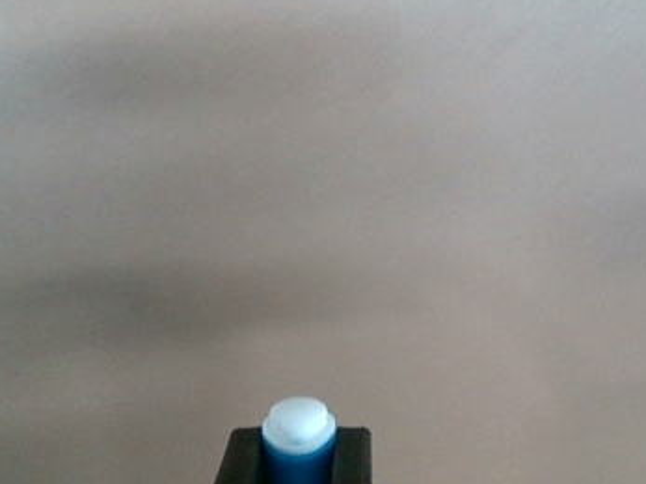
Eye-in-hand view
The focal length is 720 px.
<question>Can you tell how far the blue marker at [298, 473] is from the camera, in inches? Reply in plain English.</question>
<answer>It's roughly 5.9 inches from the lens.</answer>
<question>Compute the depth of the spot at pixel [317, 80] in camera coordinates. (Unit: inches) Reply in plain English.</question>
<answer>11.4 inches.</answer>
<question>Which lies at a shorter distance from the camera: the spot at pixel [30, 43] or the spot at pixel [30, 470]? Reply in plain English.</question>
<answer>The closer one is the spot at pixel [30, 43].</answer>
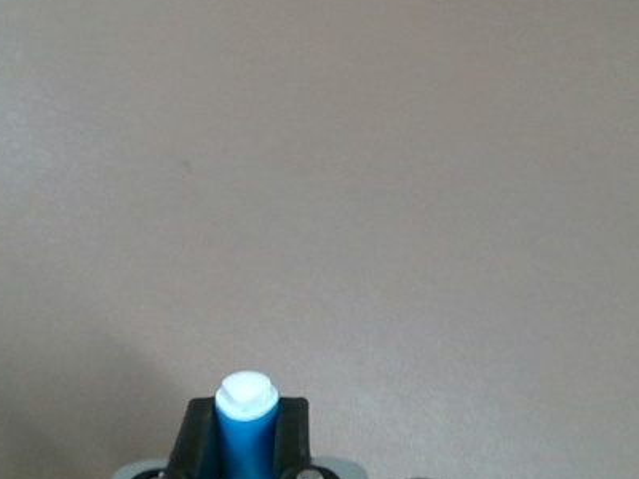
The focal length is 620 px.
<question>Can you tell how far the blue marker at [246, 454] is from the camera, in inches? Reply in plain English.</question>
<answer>It's roughly 5.9 inches from the lens.</answer>
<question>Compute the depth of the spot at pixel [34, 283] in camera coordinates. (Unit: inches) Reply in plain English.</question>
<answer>13.3 inches.</answer>
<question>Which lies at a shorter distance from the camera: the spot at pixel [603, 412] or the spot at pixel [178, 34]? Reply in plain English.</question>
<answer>The closer one is the spot at pixel [603, 412].</answer>
